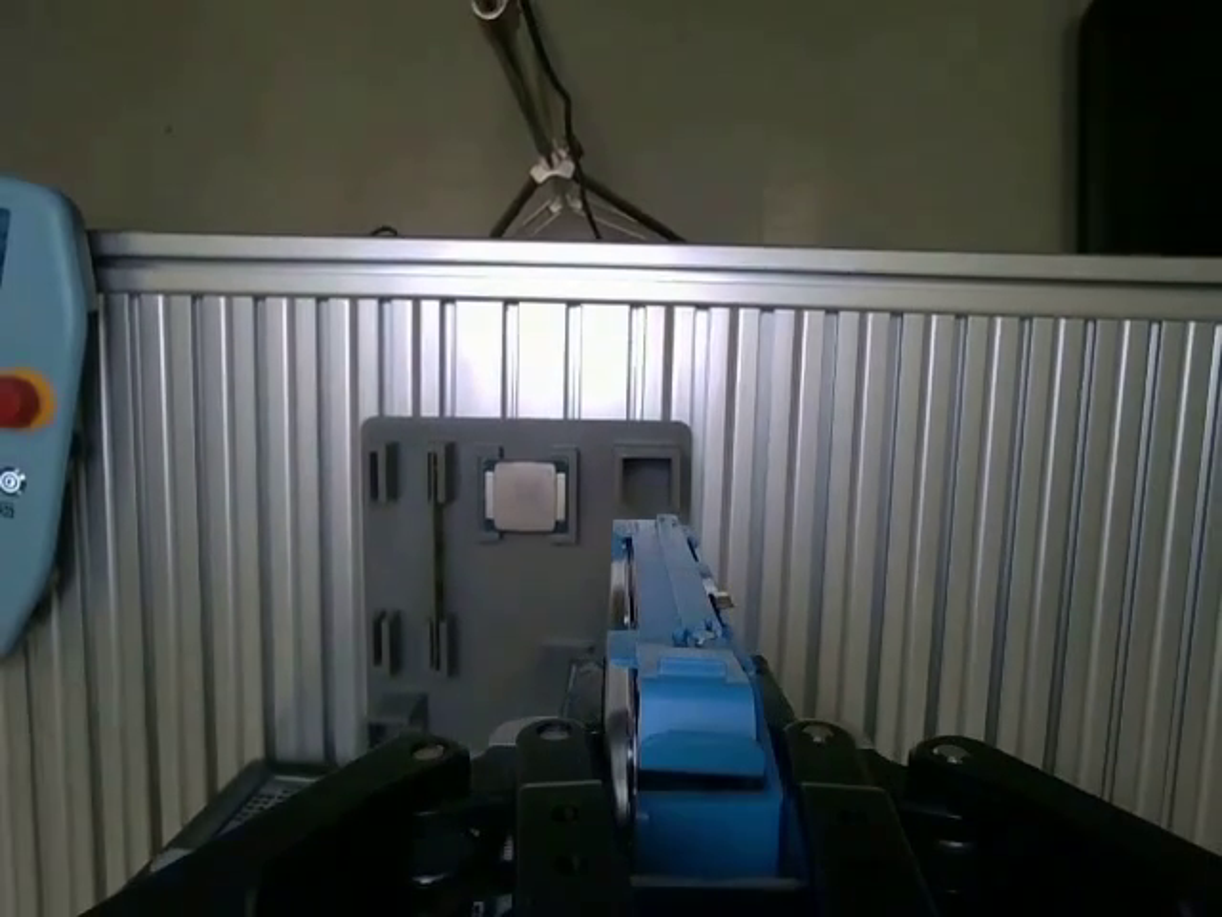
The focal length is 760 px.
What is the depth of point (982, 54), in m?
1.169
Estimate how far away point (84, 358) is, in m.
0.475
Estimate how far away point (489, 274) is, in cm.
46.4
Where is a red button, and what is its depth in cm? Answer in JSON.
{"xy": [20, 396], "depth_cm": 42.2}
